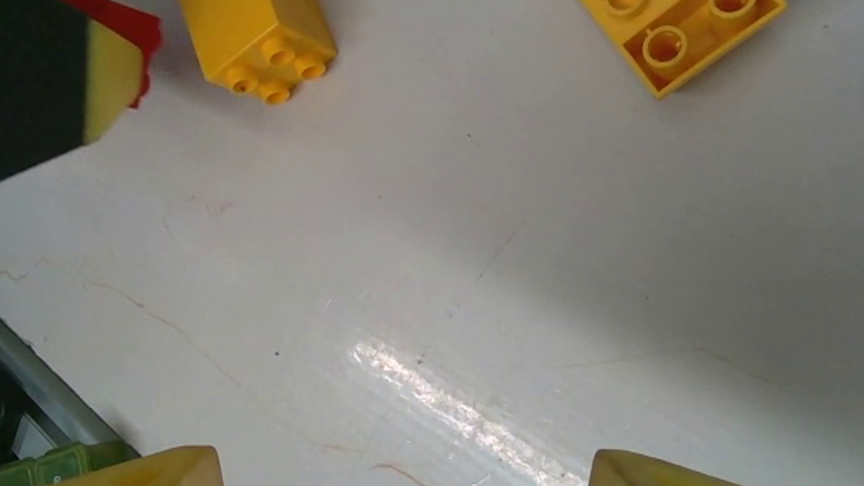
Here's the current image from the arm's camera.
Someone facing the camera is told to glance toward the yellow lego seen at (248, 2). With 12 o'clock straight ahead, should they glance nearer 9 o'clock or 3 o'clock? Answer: 3 o'clock
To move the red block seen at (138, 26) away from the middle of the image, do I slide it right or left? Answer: left
